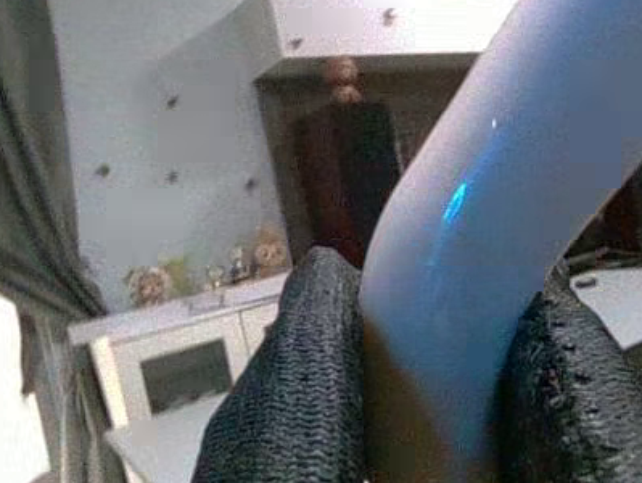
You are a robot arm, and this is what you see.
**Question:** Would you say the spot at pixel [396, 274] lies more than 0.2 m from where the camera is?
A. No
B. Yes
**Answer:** A. No

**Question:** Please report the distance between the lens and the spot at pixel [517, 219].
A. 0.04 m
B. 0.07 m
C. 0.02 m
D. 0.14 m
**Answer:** B. 0.07 m

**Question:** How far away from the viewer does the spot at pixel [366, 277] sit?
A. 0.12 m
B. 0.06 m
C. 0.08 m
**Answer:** C. 0.08 m

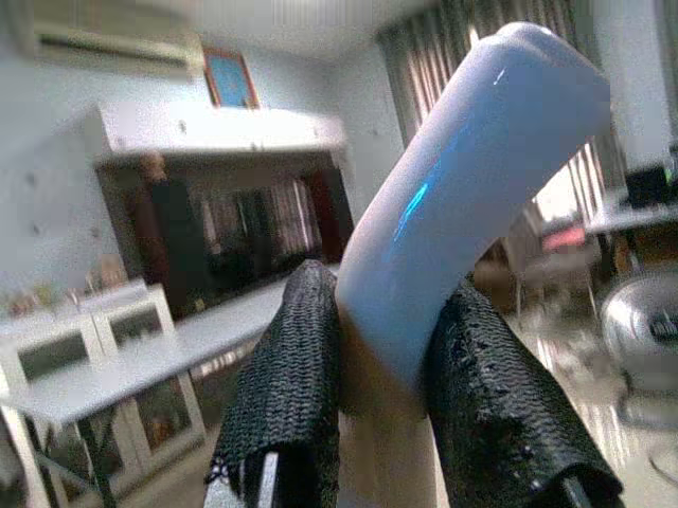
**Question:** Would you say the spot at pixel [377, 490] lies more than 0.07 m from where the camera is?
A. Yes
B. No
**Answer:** A. Yes

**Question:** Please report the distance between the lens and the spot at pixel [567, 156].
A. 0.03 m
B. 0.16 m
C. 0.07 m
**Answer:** C. 0.07 m

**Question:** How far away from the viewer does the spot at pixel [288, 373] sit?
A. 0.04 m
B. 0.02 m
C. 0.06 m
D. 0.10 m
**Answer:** C. 0.06 m

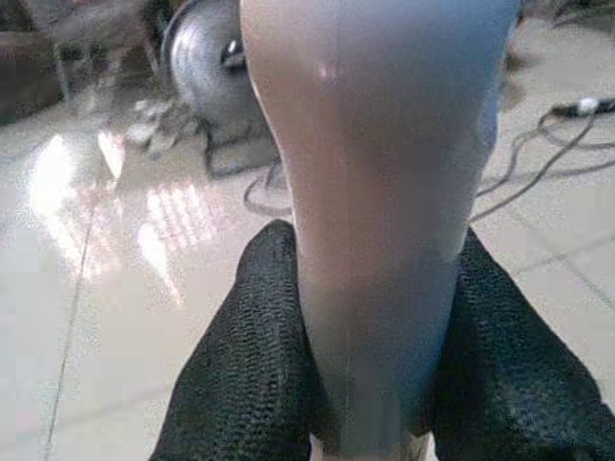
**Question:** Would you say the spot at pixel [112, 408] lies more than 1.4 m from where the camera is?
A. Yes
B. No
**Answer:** B. No

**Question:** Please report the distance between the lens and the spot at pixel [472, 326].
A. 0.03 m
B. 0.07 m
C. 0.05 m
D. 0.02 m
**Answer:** B. 0.07 m

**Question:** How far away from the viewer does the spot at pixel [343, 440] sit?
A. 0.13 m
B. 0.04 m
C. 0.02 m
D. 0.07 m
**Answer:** D. 0.07 m

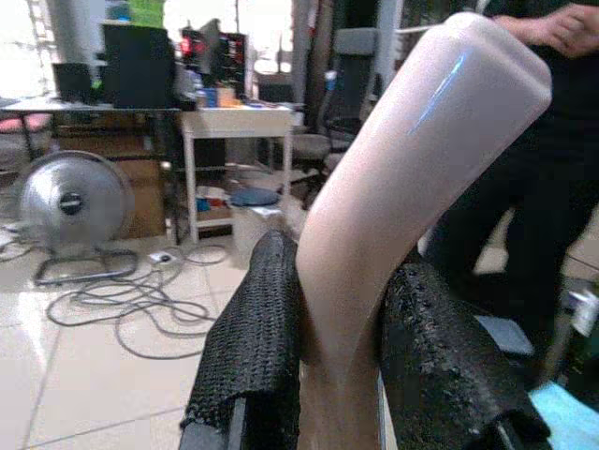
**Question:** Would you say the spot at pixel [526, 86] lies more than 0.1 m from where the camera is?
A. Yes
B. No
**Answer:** B. No

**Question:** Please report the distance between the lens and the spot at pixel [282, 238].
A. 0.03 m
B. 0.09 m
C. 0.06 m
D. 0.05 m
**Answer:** B. 0.09 m

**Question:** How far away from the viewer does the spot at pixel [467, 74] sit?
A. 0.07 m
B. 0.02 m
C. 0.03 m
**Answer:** A. 0.07 m

